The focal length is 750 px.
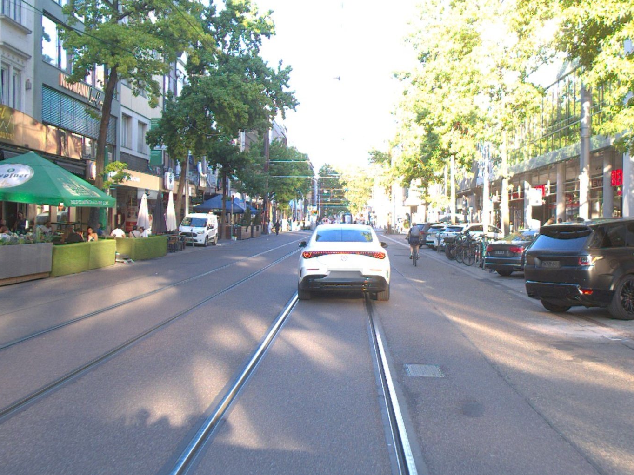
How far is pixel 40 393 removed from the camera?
6889 millimetres

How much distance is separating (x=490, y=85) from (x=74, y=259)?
15107mm

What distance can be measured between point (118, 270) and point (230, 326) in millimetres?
14035

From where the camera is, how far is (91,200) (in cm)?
2349

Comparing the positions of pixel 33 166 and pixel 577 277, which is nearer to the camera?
pixel 577 277

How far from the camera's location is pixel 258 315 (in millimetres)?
12482

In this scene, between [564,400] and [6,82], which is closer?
[564,400]

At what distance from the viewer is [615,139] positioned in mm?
11966

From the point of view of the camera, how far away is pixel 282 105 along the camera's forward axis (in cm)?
4270

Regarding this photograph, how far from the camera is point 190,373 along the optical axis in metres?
7.70

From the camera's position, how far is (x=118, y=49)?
83.0 ft

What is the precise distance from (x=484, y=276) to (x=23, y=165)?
47.8ft

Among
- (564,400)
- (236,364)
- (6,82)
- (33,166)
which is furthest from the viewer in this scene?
(6,82)

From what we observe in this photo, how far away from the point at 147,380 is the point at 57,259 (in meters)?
15.0

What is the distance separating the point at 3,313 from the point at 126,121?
3622cm

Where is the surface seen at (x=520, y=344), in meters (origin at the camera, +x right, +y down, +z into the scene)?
(2.69, 1.35, 9.83)

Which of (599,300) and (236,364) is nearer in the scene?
(236,364)

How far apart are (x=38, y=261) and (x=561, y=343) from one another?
14.7m

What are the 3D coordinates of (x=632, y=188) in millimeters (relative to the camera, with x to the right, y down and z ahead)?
(10235, -1503, 23831)

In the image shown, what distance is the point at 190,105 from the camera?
39.1 meters

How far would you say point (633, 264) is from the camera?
1289 centimetres

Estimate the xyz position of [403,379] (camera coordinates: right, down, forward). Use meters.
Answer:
(0.87, 1.34, 7.45)

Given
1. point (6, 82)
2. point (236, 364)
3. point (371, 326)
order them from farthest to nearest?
1. point (6, 82)
2. point (371, 326)
3. point (236, 364)
